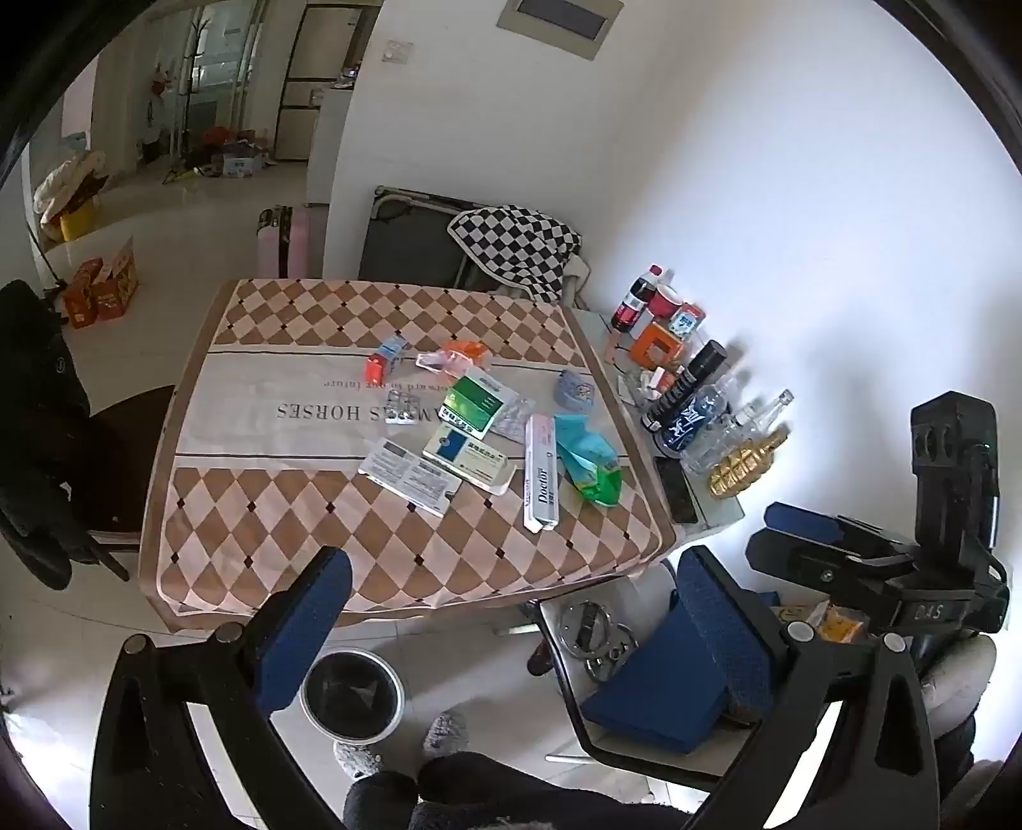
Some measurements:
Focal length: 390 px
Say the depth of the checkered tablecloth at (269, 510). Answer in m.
0.358 meters or so.
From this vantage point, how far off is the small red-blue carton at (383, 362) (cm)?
49.2 centimeters or so.
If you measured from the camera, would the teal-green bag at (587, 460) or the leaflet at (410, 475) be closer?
The leaflet, it seems.
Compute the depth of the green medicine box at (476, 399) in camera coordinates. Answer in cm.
Approximately 48.8 centimeters.
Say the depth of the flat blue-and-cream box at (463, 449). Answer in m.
0.480 meters or so.
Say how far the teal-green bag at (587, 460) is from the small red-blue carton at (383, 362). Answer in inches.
Straight line: 12.0 inches.
